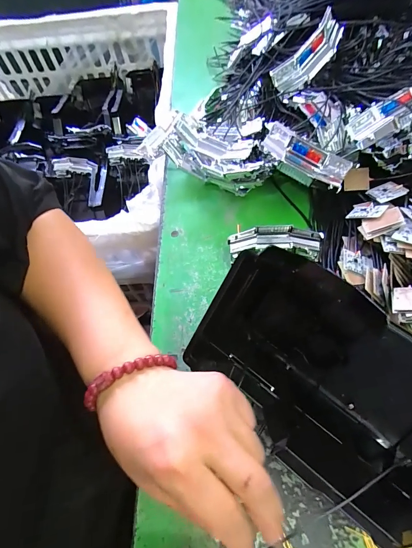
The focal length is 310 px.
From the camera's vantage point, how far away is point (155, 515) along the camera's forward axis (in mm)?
245

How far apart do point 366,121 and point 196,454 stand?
13.30 inches

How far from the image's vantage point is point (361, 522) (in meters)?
0.19

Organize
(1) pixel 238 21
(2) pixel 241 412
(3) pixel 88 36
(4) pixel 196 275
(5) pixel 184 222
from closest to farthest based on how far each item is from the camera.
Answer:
(2) pixel 241 412
(4) pixel 196 275
(5) pixel 184 222
(1) pixel 238 21
(3) pixel 88 36

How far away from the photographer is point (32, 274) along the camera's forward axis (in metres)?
0.26

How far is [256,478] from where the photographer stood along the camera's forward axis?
0.510ft

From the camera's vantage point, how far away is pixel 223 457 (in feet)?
0.52

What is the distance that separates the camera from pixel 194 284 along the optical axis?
0.35 m

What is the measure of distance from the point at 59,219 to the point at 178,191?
0.576 ft

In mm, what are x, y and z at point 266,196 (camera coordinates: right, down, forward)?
(78, -99, 409)

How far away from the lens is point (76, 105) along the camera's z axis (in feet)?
2.93

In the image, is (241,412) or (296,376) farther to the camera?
(296,376)

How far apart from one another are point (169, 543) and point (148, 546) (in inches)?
0.67

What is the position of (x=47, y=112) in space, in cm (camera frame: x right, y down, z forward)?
(-43.8, -44.5, 91.6)

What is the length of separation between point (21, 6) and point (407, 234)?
3.935 ft

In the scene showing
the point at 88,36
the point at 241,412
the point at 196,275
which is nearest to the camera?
the point at 241,412

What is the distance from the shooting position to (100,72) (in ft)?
2.83

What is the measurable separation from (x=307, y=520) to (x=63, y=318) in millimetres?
248

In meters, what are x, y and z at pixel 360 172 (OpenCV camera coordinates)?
(0.176, -0.114, 0.362)

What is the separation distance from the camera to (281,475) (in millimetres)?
255

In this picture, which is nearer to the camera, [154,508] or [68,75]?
[154,508]

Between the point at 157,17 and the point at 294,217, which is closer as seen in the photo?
the point at 294,217

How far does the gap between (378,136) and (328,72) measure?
0.12m
